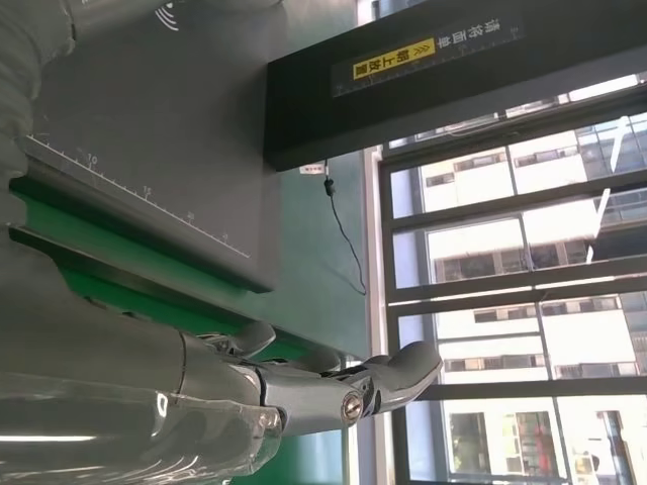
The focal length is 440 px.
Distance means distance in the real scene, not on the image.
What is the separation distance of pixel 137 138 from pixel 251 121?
0.162 metres

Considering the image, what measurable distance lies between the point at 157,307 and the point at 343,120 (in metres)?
0.248

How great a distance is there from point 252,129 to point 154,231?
18.1 centimetres

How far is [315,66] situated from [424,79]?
0.130 metres

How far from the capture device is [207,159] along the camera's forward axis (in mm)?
374

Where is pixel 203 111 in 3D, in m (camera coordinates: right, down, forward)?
(-0.104, -0.113, 0.378)

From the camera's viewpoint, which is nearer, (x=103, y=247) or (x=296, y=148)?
(x=103, y=247)

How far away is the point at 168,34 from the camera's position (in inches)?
13.76

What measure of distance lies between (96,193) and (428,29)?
0.339 metres

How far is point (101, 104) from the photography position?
0.280 m

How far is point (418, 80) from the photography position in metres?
0.413

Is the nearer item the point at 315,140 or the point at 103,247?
the point at 103,247

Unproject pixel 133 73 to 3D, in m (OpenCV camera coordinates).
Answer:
(-0.135, -0.121, 0.310)

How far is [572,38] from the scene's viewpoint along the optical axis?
0.353 meters

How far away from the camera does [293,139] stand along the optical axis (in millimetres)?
454

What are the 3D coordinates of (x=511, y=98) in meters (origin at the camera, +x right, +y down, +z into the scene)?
(0.162, -0.125, 0.377)

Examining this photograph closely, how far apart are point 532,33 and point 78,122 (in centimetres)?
36.1

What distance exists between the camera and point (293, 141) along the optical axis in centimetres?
45.3

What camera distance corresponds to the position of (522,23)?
14.94 inches

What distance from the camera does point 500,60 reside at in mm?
378

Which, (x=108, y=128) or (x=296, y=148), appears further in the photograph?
(x=296, y=148)
